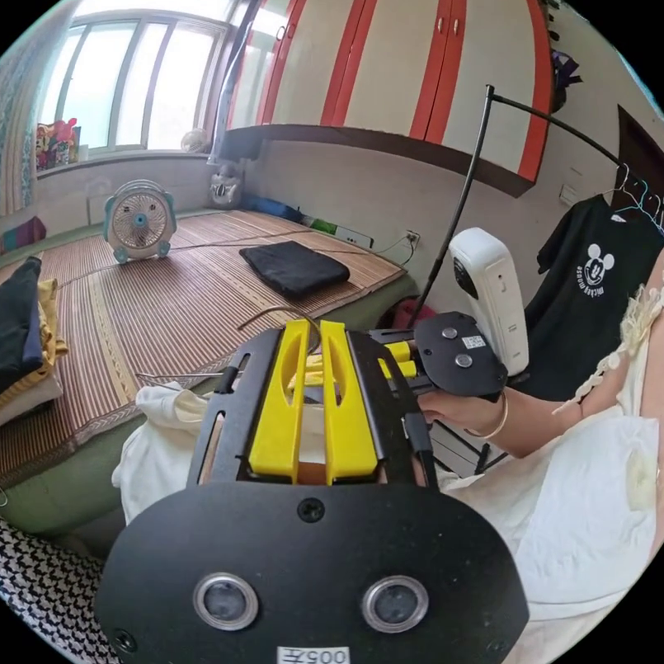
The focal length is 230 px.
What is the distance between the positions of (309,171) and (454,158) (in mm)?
1327

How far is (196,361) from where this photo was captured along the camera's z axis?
1.749ft

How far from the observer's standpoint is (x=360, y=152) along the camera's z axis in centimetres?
156.5

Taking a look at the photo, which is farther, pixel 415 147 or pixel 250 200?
pixel 250 200

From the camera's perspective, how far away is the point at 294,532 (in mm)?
42

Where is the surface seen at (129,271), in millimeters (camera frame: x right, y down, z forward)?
(-878, -268, 751)

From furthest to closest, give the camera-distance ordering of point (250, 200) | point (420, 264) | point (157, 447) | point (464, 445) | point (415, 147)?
point (250, 200), point (420, 264), point (464, 445), point (415, 147), point (157, 447)

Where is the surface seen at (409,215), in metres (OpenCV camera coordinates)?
(0.605, -0.886, 1.612)

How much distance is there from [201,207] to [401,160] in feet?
6.20

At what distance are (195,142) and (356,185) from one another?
1.71 metres

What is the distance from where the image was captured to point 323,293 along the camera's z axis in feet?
3.16

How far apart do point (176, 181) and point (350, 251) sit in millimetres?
1839

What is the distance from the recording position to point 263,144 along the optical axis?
190.9cm

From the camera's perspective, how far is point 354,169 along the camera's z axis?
165.8 centimetres

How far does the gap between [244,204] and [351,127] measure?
1451mm

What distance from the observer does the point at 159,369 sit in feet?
1.56

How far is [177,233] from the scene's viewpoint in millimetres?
1207

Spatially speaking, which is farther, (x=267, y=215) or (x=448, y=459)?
(x=267, y=215)

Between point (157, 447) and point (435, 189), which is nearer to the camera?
point (157, 447)

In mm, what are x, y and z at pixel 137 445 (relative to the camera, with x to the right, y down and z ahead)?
(-377, 223, 321)

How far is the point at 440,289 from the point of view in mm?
1712

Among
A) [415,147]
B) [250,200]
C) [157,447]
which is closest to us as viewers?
[157,447]

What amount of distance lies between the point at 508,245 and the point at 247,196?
2397mm
